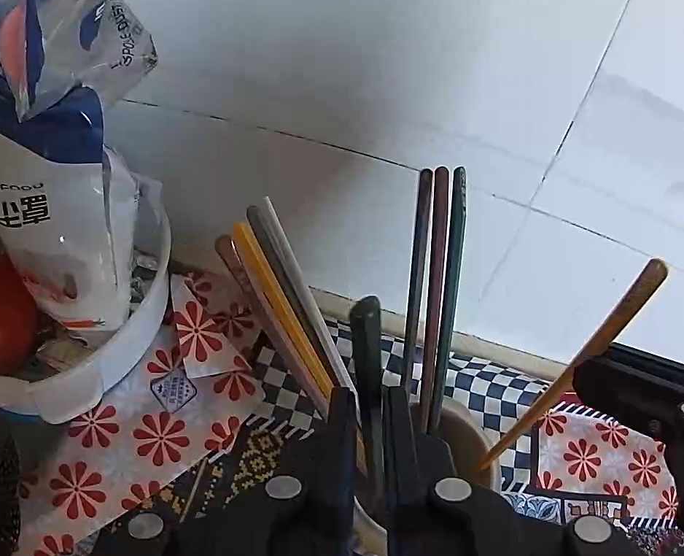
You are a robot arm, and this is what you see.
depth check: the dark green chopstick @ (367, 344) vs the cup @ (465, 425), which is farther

cup

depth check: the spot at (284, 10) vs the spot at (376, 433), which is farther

spot at (284, 10)

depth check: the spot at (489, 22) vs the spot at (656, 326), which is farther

spot at (656, 326)

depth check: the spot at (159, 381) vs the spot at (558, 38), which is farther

spot at (159, 381)

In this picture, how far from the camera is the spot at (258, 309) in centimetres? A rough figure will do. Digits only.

18

